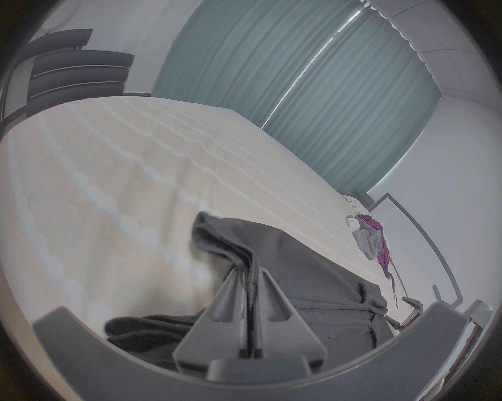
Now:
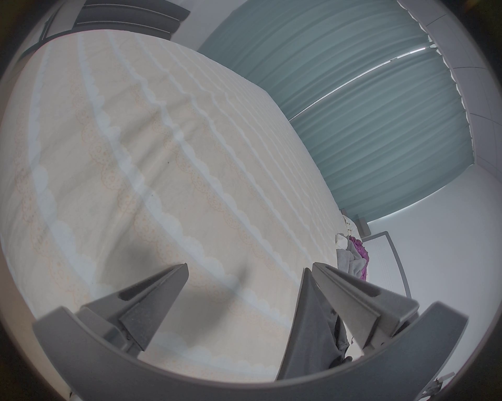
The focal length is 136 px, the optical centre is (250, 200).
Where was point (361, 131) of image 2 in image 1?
[330, 114]
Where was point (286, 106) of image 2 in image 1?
[254, 116]
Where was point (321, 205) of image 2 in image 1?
[323, 199]
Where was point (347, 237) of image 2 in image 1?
[356, 217]
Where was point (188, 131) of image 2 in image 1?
[207, 197]
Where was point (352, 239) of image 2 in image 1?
[361, 217]
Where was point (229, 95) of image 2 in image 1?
[212, 135]
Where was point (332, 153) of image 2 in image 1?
[311, 143]
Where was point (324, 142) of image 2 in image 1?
[301, 136]
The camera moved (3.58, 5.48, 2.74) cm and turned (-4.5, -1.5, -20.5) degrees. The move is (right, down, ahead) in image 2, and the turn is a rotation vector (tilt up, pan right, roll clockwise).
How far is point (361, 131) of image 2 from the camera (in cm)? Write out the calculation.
Same point in image 1: (330, 114)
Lens distortion: too large to triangulate
Estimated depth ≈ 109.1 cm
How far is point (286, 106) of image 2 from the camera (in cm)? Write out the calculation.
Same point in image 1: (254, 116)
Lens distortion: too large to triangulate
Estimated depth ≈ 127.7 cm
